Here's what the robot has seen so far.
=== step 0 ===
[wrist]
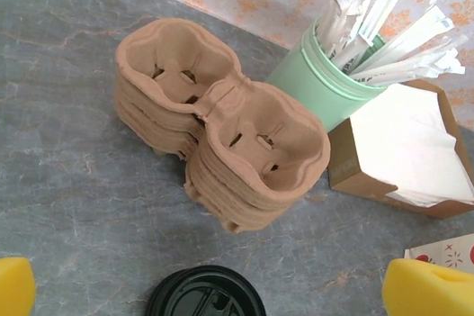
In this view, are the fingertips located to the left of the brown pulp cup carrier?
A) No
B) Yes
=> B) Yes
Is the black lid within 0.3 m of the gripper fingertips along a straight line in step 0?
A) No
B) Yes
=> B) Yes
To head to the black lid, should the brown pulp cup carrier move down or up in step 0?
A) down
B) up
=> A) down
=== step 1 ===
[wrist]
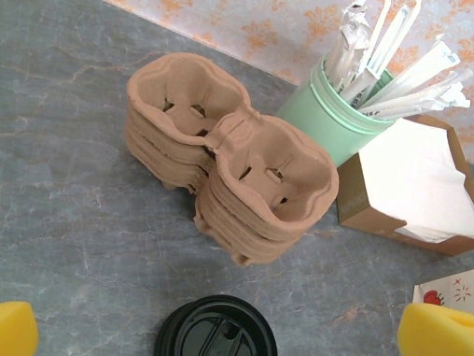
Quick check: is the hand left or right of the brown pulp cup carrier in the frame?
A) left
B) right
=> A) left
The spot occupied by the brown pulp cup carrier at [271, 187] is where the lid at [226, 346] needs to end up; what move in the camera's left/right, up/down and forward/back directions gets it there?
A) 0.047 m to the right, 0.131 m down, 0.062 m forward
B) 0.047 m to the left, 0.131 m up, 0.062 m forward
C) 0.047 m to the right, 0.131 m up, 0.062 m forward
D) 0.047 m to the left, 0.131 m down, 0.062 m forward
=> C) 0.047 m to the right, 0.131 m up, 0.062 m forward
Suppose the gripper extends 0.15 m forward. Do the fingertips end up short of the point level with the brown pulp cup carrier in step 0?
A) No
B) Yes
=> B) Yes
